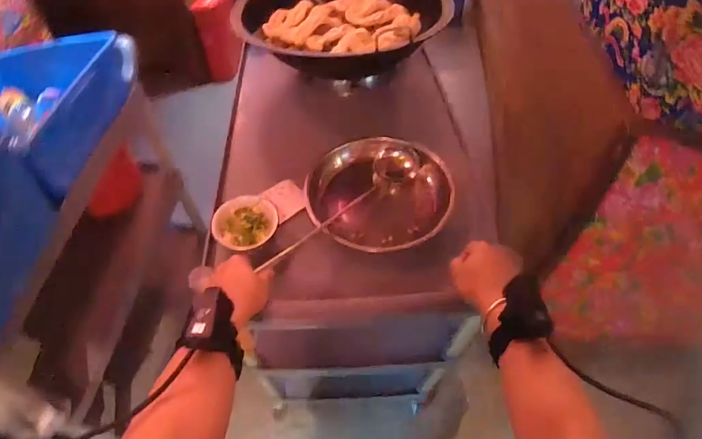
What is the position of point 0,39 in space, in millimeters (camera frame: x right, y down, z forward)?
(-1092, -582, 889)

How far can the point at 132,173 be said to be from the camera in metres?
1.066

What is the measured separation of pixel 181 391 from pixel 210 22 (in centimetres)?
215.2

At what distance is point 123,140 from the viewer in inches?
40.02

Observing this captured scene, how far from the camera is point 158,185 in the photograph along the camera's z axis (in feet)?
3.875

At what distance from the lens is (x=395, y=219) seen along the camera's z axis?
745 mm

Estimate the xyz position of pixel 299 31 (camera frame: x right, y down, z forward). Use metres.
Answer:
(-0.108, -0.439, 0.905)

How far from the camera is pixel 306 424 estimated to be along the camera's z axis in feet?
4.117

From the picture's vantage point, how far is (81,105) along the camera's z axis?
70.6cm

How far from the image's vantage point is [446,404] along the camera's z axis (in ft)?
4.325

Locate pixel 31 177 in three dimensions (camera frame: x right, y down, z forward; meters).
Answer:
(-0.576, -0.073, 0.596)

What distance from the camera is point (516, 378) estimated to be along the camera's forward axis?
1.205ft

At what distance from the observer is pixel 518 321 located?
40.4cm
